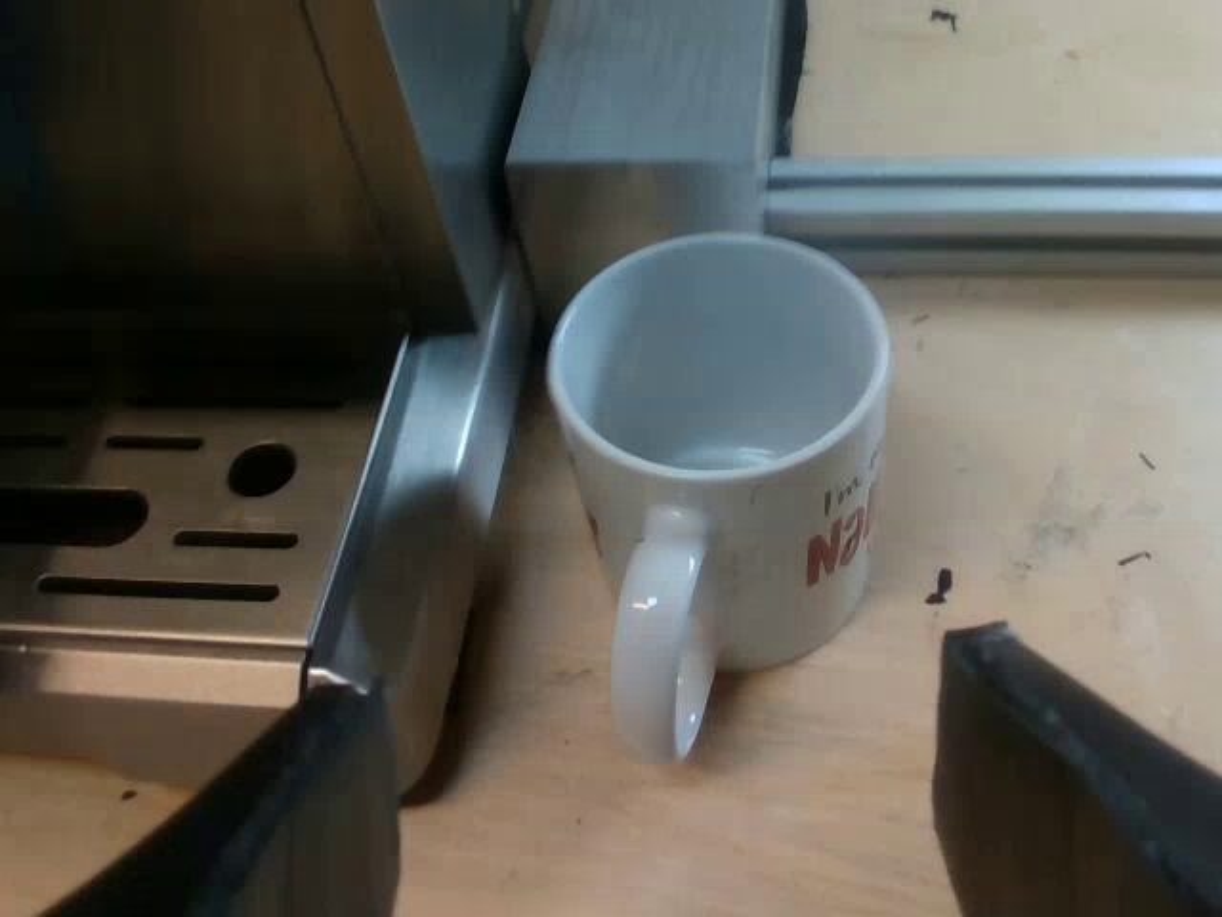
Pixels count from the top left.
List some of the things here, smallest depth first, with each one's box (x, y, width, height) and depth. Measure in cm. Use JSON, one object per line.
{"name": "white mug", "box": [548, 233, 342, 527], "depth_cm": 34.2}
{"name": "silver espresso machine", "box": [0, 0, 531, 789], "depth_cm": 35.0}
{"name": "aluminum profile rail", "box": [764, 159, 458, 116], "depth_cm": 39.8}

